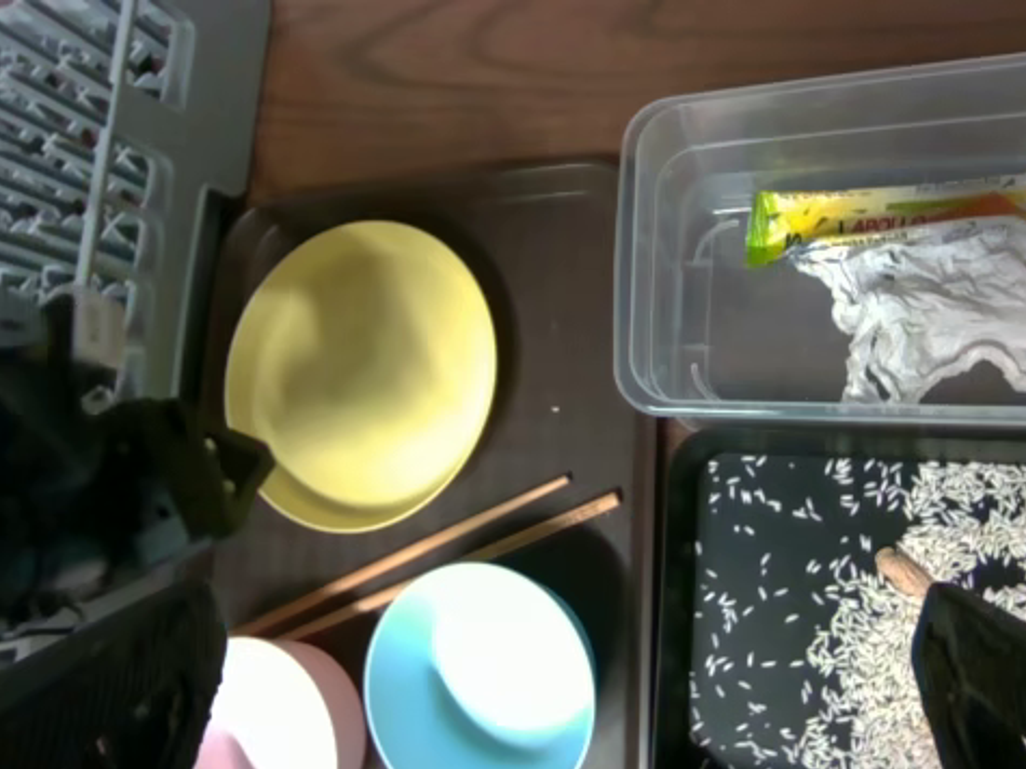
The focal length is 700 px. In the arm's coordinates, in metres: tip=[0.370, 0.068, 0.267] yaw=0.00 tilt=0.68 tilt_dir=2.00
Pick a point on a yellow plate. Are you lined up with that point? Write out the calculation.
Yellow plate: at (361, 366)
Going straight down, the gripper lands at: (736, 552)
Gap right in the picture: about -0.220 m
Gap up in the picture: about 0.107 m
Picture right, in the arm's axes = (cos(yaw), sin(yaw)) = (cos(0.00), sin(0.00)) = (1.000, 0.000)
Picture up, in the arm's axes = (-sin(yaw), cos(yaw)) = (0.000, 1.000)
Move = gap right * picture right + gap up * picture up = -0.220 * (1.000, 0.000) + 0.107 * (0.000, 1.000) = (-0.220, 0.107) m
Target = tip + move = (0.370, 0.068) + (-0.220, 0.107) = (0.150, 0.175) m
Length of the move = sqrt((-0.220)^2 + 0.107^2) = 0.245 m
Lined up (within 0.02 m)? 0.245 >= 0.02, so no
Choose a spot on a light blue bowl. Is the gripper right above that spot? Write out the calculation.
Light blue bowl: at (433, 744)
Going straight down, the gripper lands at: (736, 552)
Gap right in the picture: about -0.153 m
Gap up in the picture: about -0.099 m
Picture right, in the arm's axes = (cos(yaw), sin(yaw)) = (cos(0.00), sin(0.00)) = (1.000, 0.000)
Picture up, in the arm's axes = (-sin(yaw), cos(yaw)) = (0.000, 1.000)
Move = gap right * picture right + gap up * picture up = -0.153 * (1.000, 0.000) + (-0.099) * (0.000, 1.000) = (-0.153, -0.099) m
Target = tip + move = (0.370, 0.068) + (-0.153, -0.099) = (0.217, -0.031) m
Length of the move = sqrt((-0.153)^2 + (-0.099)^2) = 0.182 m
Lined up (within 0.02 m)? 0.182 >= 0.02, so no
